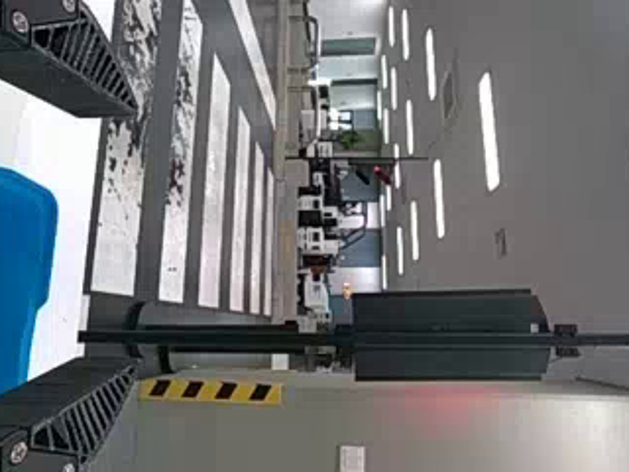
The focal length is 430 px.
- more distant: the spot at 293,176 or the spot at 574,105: spot at 293,176
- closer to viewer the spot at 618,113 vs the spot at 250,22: spot at 618,113
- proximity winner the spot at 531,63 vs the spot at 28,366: spot at 28,366
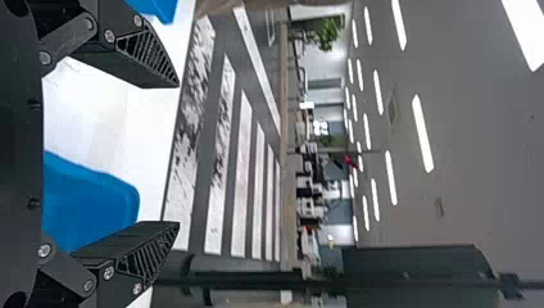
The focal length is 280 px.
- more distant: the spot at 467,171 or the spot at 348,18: spot at 348,18
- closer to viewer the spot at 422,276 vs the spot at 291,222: spot at 422,276
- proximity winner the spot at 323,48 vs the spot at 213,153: spot at 213,153
